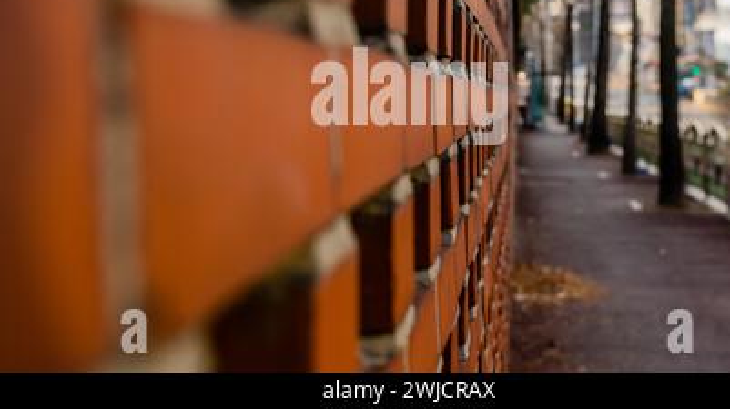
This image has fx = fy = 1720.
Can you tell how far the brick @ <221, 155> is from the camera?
14in
